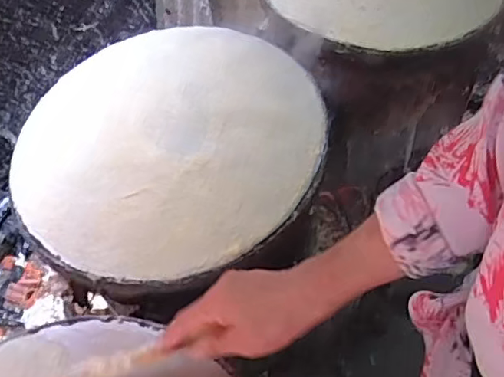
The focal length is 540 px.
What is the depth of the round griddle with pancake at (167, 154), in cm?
68.0
